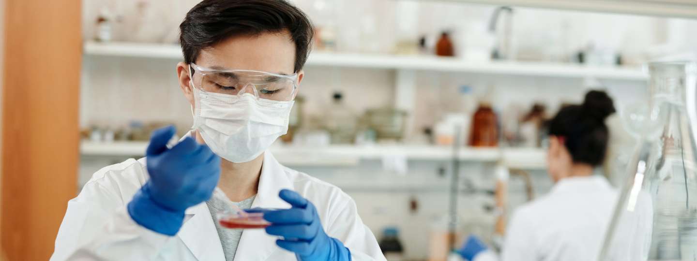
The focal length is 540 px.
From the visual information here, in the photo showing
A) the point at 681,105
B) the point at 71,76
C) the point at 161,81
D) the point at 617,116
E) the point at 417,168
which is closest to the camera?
the point at 681,105

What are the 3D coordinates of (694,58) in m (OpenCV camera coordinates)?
(0.56, -0.12, 0.87)

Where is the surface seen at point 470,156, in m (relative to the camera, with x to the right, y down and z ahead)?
(0.61, 0.13, 2.69)

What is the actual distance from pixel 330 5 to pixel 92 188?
1.87 metres

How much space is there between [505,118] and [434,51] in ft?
1.90

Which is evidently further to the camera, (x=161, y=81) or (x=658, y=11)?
(x=161, y=81)

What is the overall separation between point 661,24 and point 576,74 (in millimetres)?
773

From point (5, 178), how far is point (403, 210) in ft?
6.33

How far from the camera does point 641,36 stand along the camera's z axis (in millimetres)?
2984

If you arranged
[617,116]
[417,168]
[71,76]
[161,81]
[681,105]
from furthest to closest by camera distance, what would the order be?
[417,168], [161,81], [617,116], [71,76], [681,105]

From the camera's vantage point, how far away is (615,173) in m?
2.17

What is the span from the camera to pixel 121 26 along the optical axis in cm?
228

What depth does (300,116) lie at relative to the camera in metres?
2.56

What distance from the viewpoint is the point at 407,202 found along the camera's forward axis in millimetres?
2830

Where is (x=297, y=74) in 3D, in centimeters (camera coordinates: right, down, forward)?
(-8, -9, 87)

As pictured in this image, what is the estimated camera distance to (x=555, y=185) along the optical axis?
6.58 feet

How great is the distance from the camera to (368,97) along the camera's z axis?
269 cm

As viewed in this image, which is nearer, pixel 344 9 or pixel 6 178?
pixel 6 178

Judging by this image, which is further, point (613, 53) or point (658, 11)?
point (613, 53)

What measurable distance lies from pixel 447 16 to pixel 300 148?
40.8 inches

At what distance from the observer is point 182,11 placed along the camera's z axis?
1.18m

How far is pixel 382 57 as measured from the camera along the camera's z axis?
248 centimetres

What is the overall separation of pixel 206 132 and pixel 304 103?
1753mm
